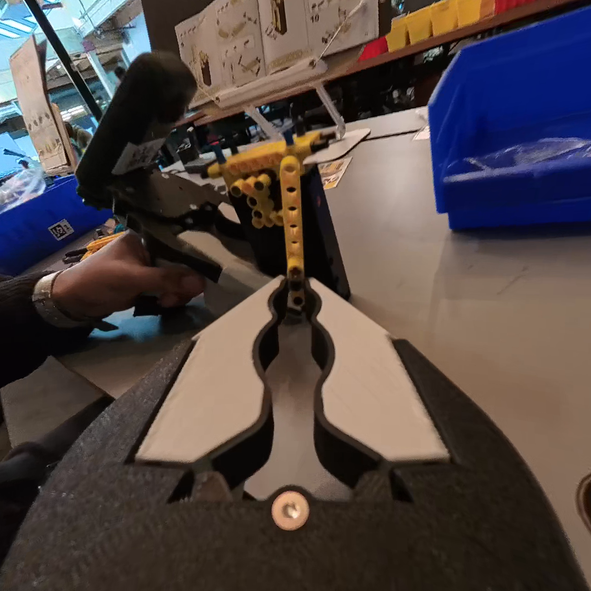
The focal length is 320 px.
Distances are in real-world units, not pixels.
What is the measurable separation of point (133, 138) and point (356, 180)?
31.4cm

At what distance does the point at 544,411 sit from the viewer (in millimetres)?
142

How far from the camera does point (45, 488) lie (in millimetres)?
58

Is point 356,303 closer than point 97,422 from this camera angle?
No

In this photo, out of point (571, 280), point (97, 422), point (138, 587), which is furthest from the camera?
point (571, 280)

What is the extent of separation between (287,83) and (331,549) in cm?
60.0

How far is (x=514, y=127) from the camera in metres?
0.424

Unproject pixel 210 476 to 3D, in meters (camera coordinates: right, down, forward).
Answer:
(-0.016, 0.035, 0.059)

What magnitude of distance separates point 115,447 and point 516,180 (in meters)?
0.269

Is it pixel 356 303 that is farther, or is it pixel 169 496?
pixel 356 303

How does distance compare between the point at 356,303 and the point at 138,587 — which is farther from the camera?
the point at 356,303

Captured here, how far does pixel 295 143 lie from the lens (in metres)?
0.145

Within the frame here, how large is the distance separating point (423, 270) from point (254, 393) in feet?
0.689

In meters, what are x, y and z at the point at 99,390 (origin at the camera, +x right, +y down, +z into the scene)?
(-0.167, 0.082, 0.268)

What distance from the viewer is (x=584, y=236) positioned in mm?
224

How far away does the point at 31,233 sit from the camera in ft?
2.076

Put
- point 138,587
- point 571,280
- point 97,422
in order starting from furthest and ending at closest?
1. point 571,280
2. point 97,422
3. point 138,587

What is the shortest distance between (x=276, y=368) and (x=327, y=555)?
0.568 ft

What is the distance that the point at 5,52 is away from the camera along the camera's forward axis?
513.0cm

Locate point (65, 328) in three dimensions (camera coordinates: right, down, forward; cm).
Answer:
(-21.6, 3.2, 29.9)

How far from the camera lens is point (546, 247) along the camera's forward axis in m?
0.228

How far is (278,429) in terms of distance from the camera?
0.178 m

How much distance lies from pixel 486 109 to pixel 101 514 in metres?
0.548
